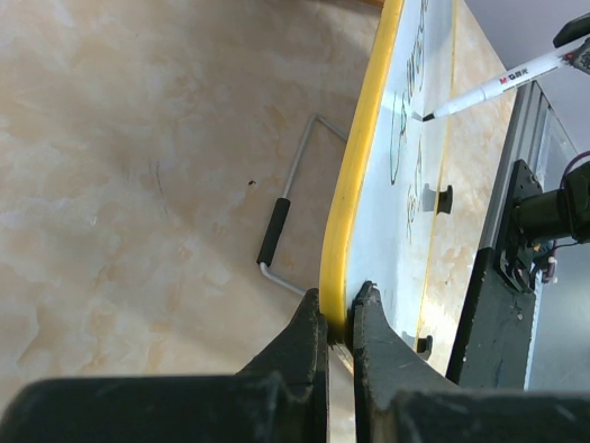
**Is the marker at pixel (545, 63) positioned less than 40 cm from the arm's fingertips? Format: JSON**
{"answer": true}

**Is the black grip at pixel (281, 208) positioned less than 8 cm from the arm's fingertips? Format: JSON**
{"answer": false}

